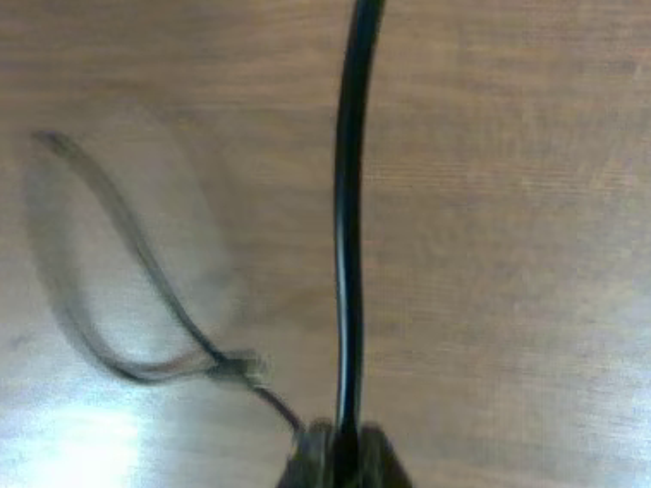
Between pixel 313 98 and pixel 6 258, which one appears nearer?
pixel 313 98

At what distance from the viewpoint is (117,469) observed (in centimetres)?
24.8

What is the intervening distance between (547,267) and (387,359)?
0.063m

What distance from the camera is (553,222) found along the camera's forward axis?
169mm

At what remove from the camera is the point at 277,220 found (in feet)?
0.644

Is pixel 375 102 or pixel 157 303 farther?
pixel 157 303

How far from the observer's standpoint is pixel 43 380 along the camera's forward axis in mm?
248

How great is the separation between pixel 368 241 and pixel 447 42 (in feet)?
0.222

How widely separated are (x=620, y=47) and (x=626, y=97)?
0.014m

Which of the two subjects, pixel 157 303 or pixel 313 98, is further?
pixel 157 303

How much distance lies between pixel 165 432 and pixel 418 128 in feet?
0.528

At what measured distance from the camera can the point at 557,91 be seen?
0.524 ft

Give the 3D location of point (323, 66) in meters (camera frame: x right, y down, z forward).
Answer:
(0.000, -0.057, 0.179)

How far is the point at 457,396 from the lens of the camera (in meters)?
0.192

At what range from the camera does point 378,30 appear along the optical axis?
0.560 feet

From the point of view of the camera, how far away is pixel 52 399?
24.9cm

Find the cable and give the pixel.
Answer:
(349, 248)

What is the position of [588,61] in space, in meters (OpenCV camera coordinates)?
(0.075, -0.052, 0.155)
